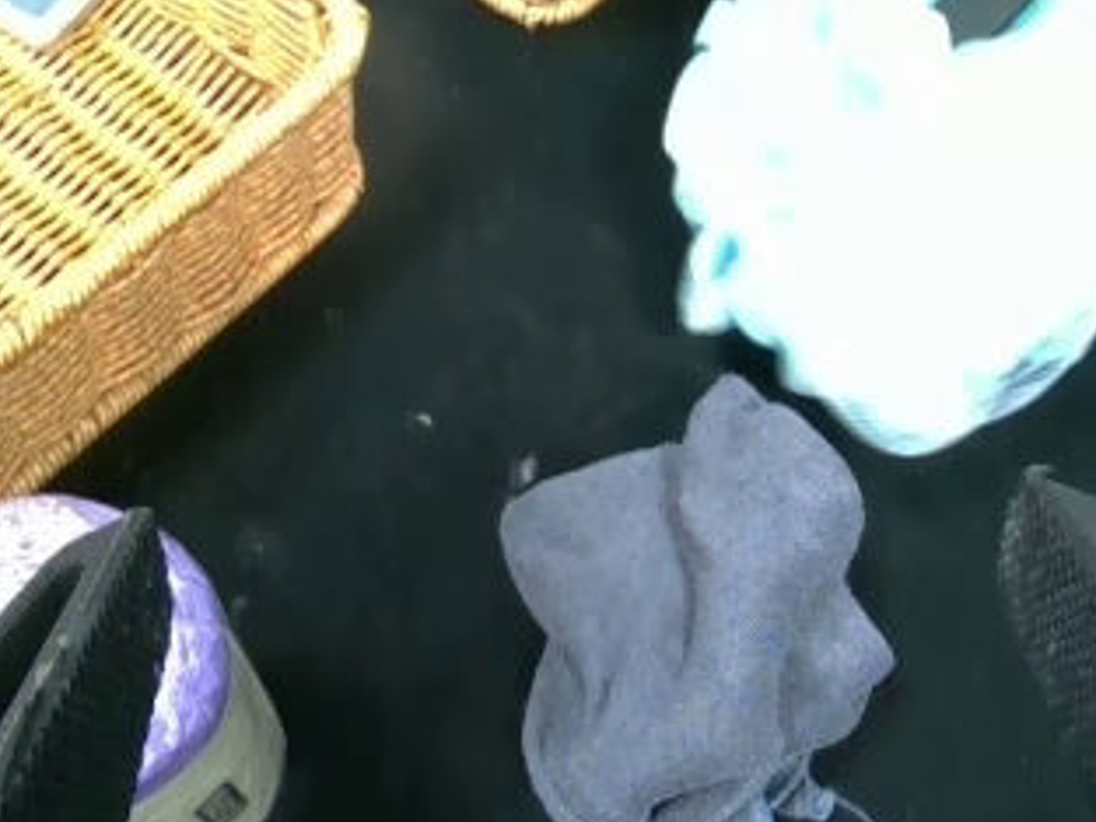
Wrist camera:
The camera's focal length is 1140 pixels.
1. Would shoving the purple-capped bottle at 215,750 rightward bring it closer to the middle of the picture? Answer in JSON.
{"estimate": "yes"}
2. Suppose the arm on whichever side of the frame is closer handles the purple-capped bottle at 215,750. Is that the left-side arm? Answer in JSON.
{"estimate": "yes"}
